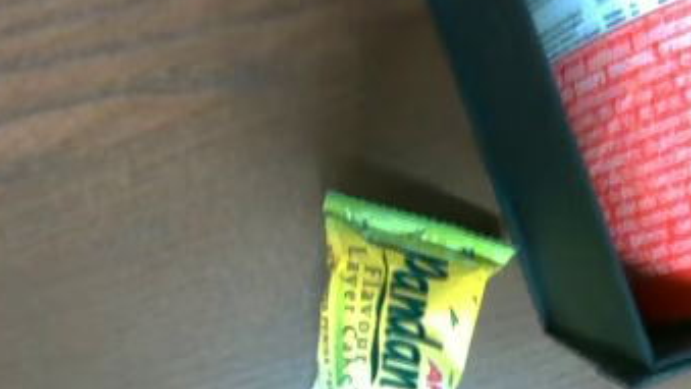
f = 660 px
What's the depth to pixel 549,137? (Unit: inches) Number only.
5.6
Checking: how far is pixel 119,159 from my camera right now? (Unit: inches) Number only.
8.8
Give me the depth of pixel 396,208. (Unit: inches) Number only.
8.3
